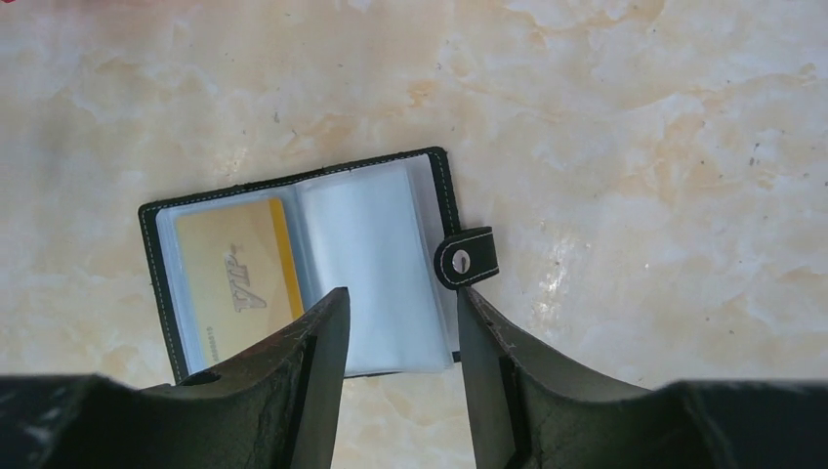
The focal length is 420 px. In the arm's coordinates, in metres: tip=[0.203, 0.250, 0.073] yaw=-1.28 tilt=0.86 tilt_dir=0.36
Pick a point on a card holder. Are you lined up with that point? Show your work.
Card holder: pixel (254, 244)
Where the gripper would land, going straight down: (411, 282)
Gap right in the picture ≈ -0.076 m
Gap up in the picture ≈ 0.017 m
Picture right, in the arm's axes = (cos(yaw), sin(yaw)) = (cos(-1.28), sin(-1.28)) = (0.287, -0.958)
Picture up, in the arm's axes = (-sin(yaw), cos(yaw)) = (0.958, 0.287)
Move = gap right × picture right + gap up × picture up = -0.076 × (0.287, -0.958) + 0.017 × (0.958, 0.287) = (-0.006, 0.078) m
Target = tip + move = (0.203, 0.250) + (-0.006, 0.078) = (0.197, 0.328) m
Length of the move = √((-0.006)² + 0.078²) = 0.078 m
Lined up (within 0.02 m)? 0.078 ≥ 0.02, so no
